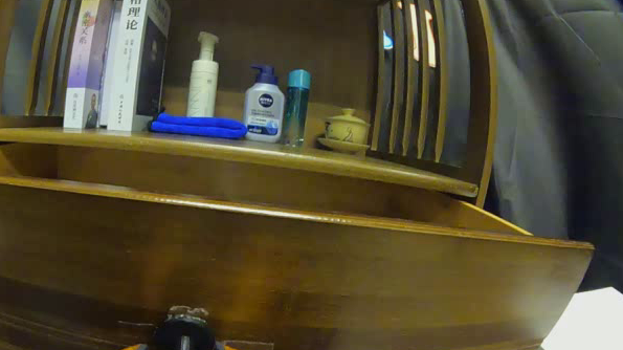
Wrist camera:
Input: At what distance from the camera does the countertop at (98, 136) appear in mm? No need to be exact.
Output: 266 millimetres
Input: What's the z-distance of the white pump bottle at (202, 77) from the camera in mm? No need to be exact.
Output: 512 millimetres
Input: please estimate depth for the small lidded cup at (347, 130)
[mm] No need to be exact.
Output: 573 millimetres
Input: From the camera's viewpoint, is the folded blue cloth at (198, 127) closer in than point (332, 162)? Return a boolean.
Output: false
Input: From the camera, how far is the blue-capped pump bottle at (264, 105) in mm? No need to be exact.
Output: 527 millimetres
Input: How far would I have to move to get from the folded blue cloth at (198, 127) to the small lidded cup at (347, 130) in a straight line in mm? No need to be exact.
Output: 245 millimetres
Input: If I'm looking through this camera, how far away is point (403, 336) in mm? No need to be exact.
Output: 175 millimetres
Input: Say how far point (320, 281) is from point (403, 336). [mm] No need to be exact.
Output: 75 millimetres
